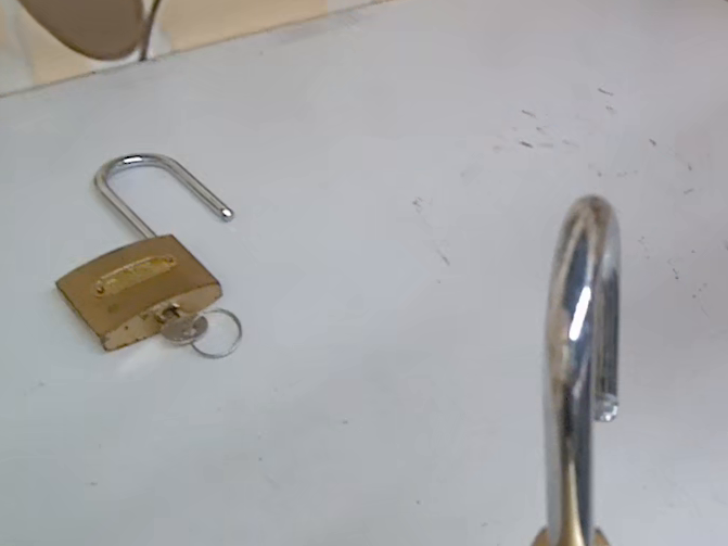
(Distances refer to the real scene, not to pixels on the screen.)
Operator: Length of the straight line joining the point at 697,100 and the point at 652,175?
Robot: 11.1 centimeters
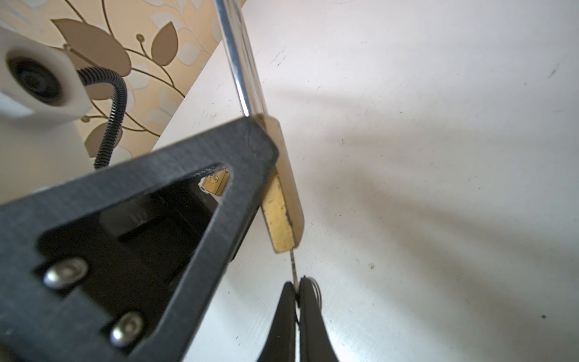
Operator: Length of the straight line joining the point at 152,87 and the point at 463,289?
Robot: 74.6 centimeters
